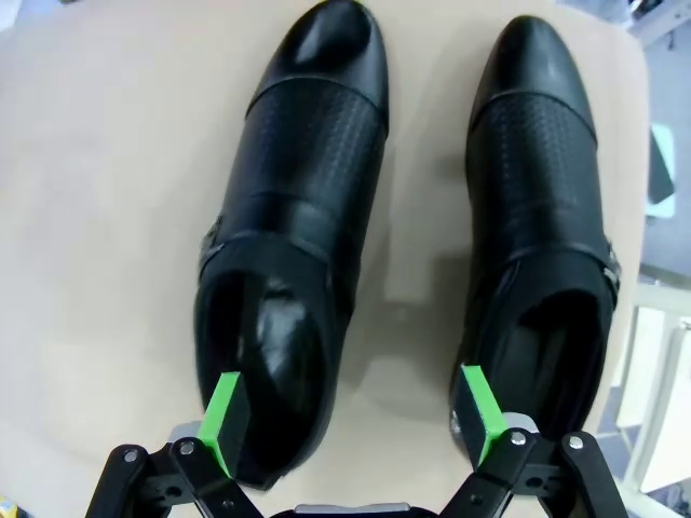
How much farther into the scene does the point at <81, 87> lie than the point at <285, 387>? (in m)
0.084 m
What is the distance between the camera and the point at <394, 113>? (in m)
0.231 m
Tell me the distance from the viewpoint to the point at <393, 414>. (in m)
0.254 m
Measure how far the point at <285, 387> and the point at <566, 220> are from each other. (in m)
0.138 m
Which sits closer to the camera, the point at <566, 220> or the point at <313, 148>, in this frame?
The point at <566, 220>
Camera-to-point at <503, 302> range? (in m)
0.151 m
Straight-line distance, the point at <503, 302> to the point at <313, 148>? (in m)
0.108 m
